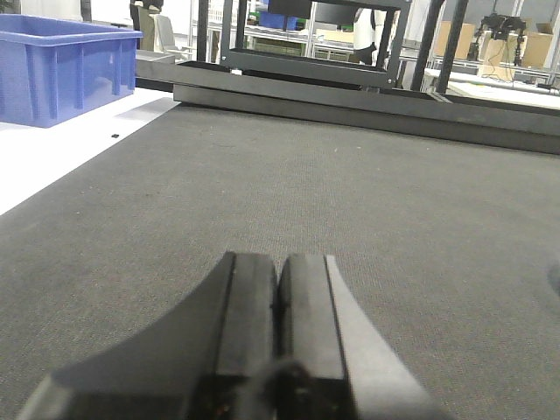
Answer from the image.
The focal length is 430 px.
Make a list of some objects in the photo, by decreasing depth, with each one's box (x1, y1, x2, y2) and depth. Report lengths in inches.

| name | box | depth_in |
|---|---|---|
| black metal frame | [136, 62, 560, 155] | 39.2 |
| blue plastic bin | [0, 14, 143, 127] | 31.7 |

